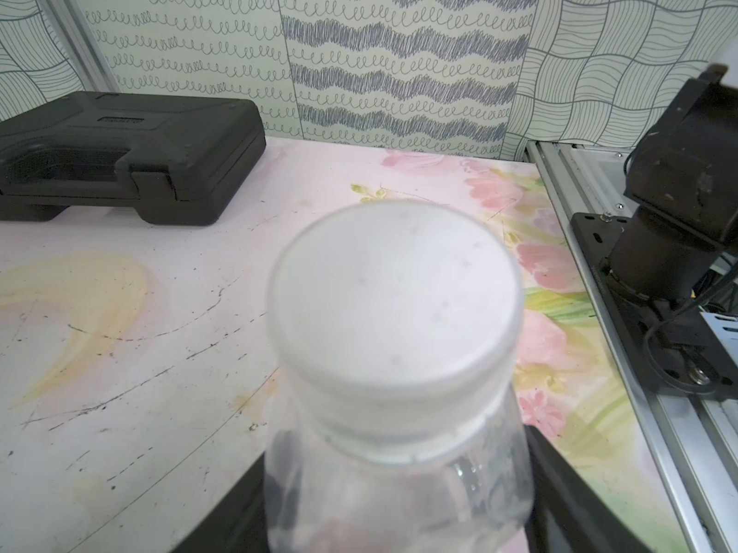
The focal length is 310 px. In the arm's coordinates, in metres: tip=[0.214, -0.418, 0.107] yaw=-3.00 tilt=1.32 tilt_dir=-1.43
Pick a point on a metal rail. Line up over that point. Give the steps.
Metal rail: pixel (608, 336)
Where the gripper would land: (407, 525)
Gap right in the picture ≈ 0.163 m
Gap up in the picture ≈ 0.114 m
Picture right, in the arm's axes = (cos(yaw), sin(yaw)) = (cos(-3.00), sin(-3.00)) = (-0.990, -0.141)
Picture up, in the arm's axes = (-sin(yaw), cos(yaw)) = (0.141, -0.990)
Move = gap right · picture right + gap up · picture up = 0.163 · (-0.990, -0.141) + 0.114 · (0.141, -0.990) = (-0.145, -0.136) m
Target = tip + move = (0.214, -0.418) + (-0.145, -0.136) = (0.069, -0.554) m
Length of the move = √((-0.145)² + (-0.136)²) = 0.199 m
Lined up to begin with (within 0.02 m)? 0.199 ≥ 0.02, so no
